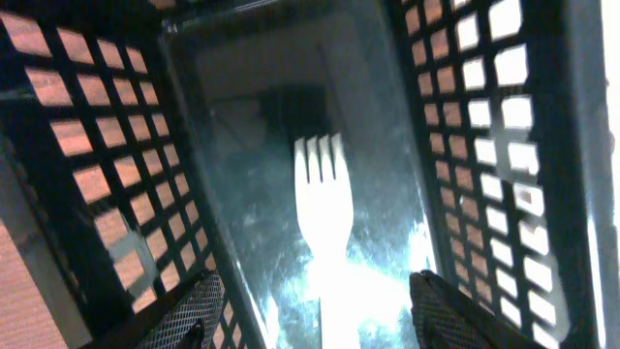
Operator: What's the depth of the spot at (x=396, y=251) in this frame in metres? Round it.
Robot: 0.17 m.
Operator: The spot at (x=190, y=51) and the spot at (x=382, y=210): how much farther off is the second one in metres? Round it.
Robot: 0.02 m.
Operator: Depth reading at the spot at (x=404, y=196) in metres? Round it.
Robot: 0.16 m.
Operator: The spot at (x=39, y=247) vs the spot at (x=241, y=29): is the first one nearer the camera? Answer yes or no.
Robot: Yes.
